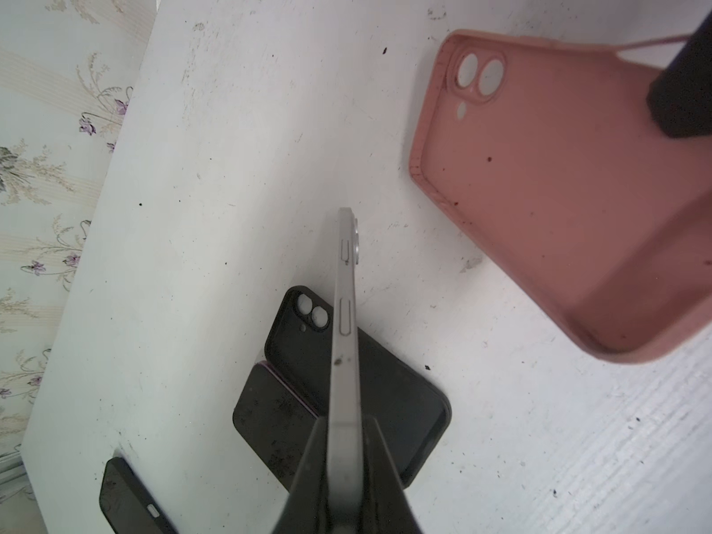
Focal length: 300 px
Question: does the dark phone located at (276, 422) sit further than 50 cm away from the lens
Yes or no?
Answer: no

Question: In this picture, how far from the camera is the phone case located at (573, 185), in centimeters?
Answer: 11.1 cm

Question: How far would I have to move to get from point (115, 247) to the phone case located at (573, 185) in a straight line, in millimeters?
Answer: 499 mm

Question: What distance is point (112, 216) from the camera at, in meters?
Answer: 0.406 m

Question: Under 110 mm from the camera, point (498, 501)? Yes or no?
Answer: no

